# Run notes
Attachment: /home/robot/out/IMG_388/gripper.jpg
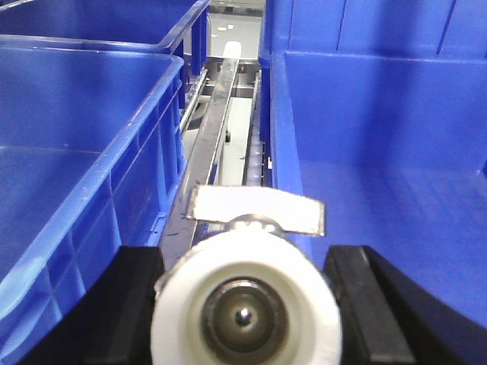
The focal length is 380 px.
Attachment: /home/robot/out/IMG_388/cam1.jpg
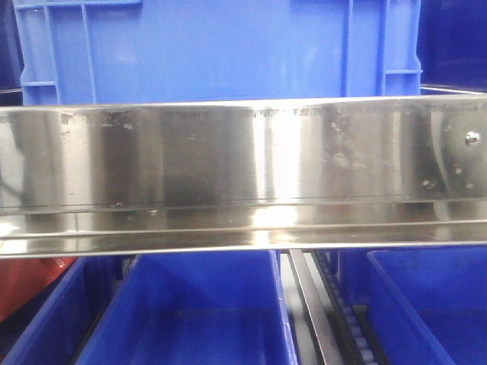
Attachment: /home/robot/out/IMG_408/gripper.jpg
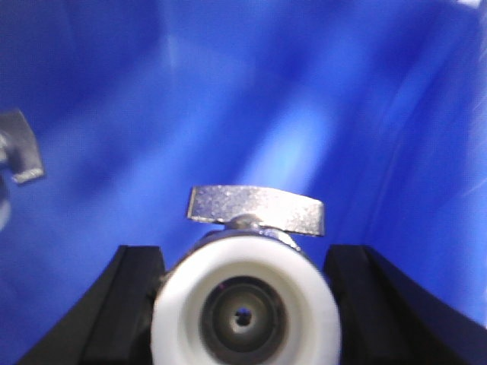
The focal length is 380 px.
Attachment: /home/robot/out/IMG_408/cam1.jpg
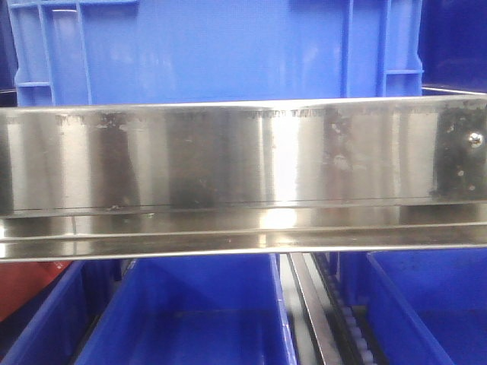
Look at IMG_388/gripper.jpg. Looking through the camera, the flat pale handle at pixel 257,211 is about 12.4 cm away.
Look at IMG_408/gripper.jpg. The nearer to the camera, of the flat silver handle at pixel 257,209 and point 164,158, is the flat silver handle at pixel 257,209.
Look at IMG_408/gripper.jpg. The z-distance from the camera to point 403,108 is 40.7 cm.
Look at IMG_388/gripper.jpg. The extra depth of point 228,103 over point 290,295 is 69.6 cm.
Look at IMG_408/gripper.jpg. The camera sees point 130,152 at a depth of 35.5 cm.
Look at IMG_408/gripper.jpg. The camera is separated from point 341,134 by 40.1 cm.
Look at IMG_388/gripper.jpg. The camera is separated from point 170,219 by 42.2 cm.
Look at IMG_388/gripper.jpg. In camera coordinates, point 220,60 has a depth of 97.9 cm.
